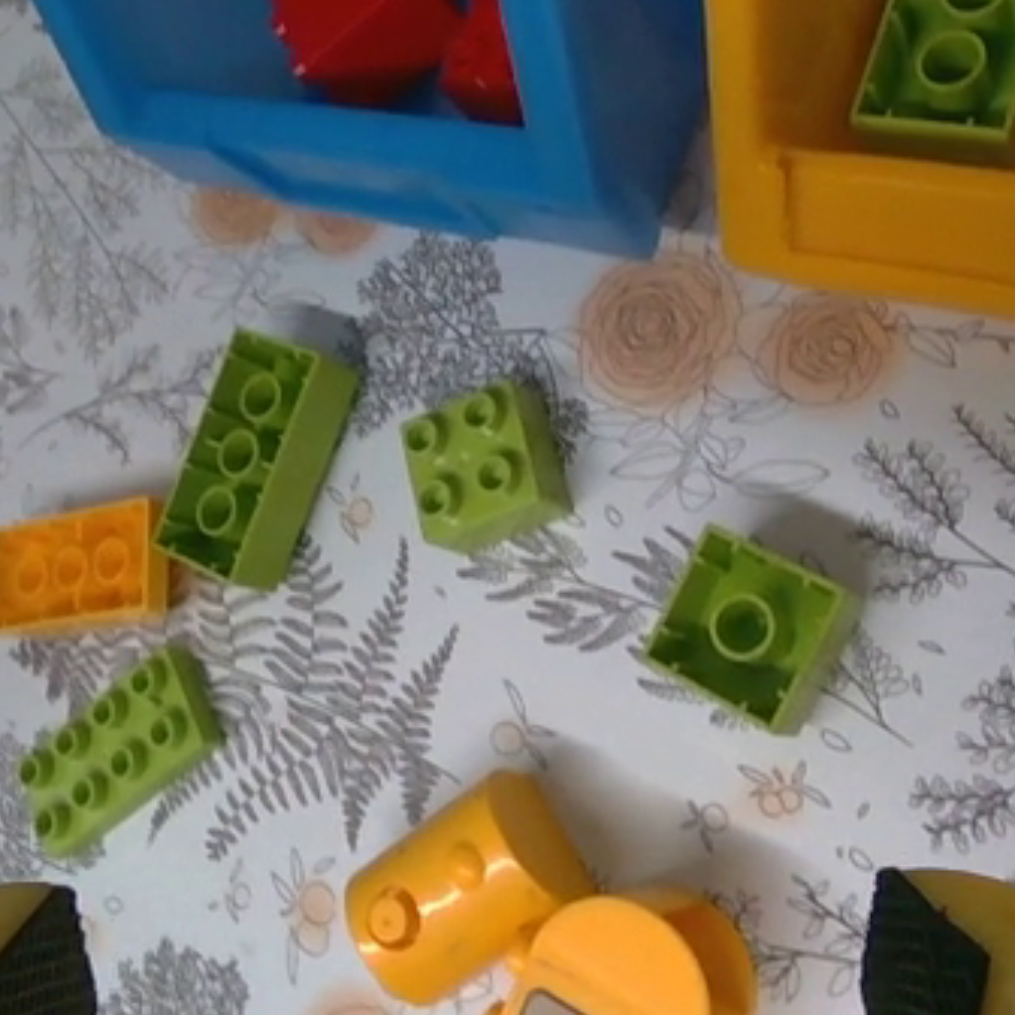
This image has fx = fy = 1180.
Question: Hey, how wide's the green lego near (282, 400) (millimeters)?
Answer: Roughly 38 millimeters.

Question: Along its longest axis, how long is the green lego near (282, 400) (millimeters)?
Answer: Roughly 65 millimeters.

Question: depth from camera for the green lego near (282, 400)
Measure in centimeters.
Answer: Roughly 30.8 centimeters.

